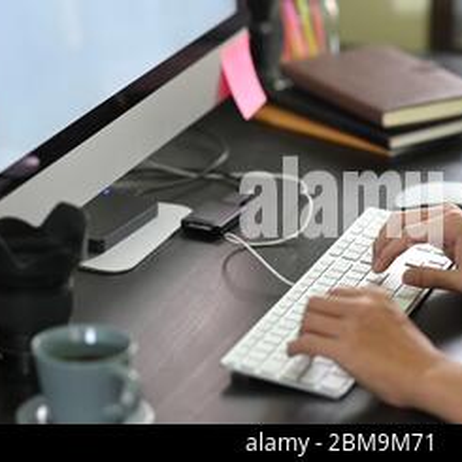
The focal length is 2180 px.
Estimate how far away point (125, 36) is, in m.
2.229
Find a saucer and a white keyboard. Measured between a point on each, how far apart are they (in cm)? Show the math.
Saucer: at (42, 413), depth ≈ 190.5 cm
White keyboard: at (319, 281), depth ≈ 215.7 cm
Gap across the image ≈ 26.4 cm
Depth gap = 215.7 - 190.5 = 25.2 cm
Total distance = √(gap across the image² + depth gap²) = √(26.4² + 25.2²) = 36.5 cm
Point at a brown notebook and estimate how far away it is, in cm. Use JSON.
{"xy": [387, 87], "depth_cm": 260.4}
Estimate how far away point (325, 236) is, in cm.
229.3
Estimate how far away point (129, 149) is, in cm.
222.9
